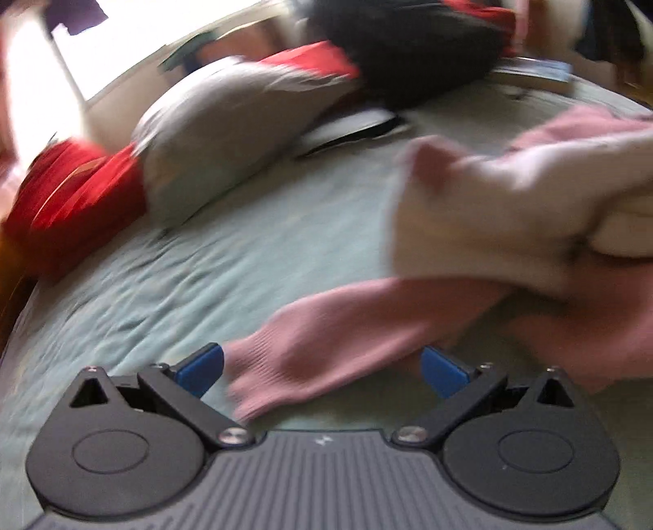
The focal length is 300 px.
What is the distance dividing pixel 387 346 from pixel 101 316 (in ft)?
1.453

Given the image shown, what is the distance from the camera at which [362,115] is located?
534mm

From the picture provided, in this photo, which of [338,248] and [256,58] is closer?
[338,248]

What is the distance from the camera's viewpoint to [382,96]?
522 millimetres

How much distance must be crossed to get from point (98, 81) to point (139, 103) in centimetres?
47.8

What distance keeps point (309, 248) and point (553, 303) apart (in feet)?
0.776

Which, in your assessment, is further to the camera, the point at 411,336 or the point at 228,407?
the point at 228,407

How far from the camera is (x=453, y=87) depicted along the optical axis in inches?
19.99

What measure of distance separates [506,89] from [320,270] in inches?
22.89

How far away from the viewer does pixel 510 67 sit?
0.512 meters

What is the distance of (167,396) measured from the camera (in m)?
0.075

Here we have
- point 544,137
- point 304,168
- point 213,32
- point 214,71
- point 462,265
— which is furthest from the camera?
point 213,32

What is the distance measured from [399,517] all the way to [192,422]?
0.176 ft

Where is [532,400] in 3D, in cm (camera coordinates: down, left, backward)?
(3.7, -6.0, -6.6)

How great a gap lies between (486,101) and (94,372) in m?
0.636

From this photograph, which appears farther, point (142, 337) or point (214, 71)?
point (214, 71)

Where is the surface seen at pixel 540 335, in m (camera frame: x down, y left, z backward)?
(0.041, -0.142, -0.157)

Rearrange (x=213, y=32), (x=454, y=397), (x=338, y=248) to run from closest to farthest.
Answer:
(x=454, y=397) → (x=338, y=248) → (x=213, y=32)

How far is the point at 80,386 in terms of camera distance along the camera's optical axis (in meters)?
0.069

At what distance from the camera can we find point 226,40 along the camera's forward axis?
1222 mm

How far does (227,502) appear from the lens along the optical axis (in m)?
0.040

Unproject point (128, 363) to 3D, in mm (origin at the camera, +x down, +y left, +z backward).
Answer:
(105, 225, -286)

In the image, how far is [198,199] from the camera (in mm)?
493
